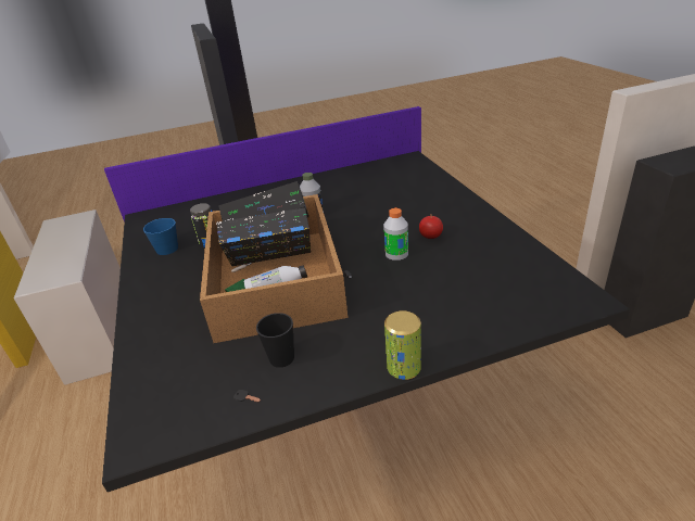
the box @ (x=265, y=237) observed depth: 118 centimetres
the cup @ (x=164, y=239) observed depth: 138 centimetres
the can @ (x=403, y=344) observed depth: 90 centimetres
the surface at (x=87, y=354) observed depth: 218 centimetres
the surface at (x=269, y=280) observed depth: 110 centimetres
